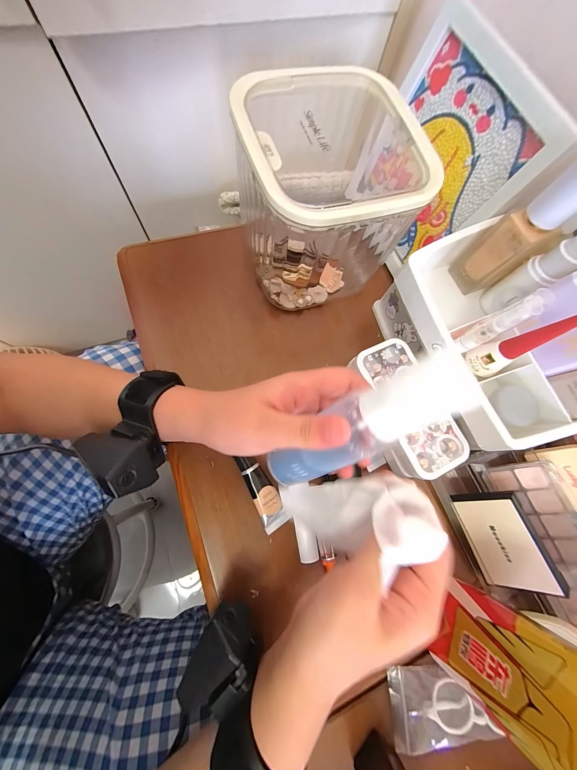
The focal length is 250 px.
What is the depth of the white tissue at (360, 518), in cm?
17.6
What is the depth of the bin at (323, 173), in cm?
25.7
